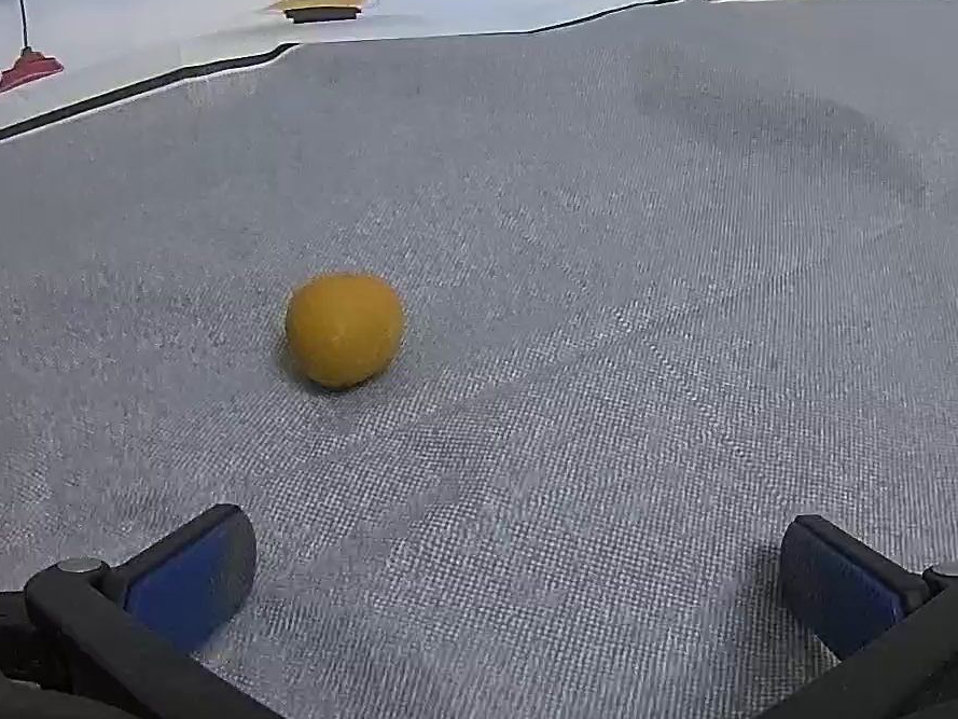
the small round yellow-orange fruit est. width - 0.028m
